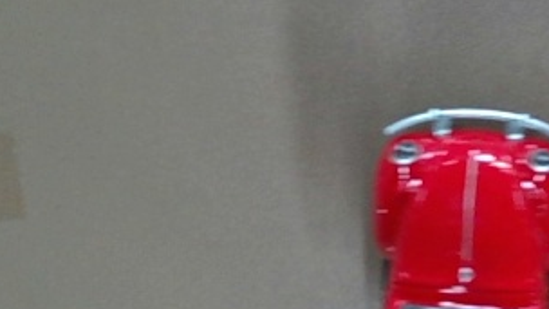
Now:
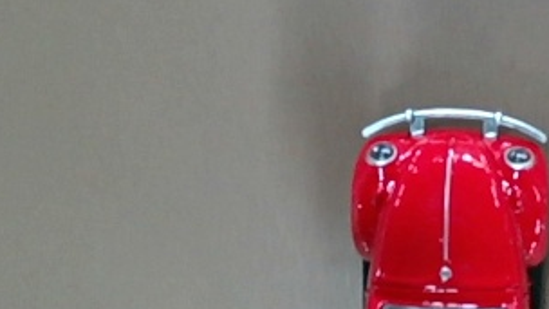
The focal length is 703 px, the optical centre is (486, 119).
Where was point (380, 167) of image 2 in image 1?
moved
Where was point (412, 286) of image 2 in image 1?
moved
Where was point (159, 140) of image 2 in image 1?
out of view
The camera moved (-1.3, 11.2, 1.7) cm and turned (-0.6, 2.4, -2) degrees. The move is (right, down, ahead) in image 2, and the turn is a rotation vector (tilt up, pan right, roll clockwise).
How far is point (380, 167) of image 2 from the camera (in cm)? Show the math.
In image 1: it moved, so can't triangulate
Depth by eye ≈ 14.9 cm
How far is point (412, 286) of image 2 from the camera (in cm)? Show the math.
In image 1: it moved, so can't triangulate
Depth by eye ≈ 13.9 cm
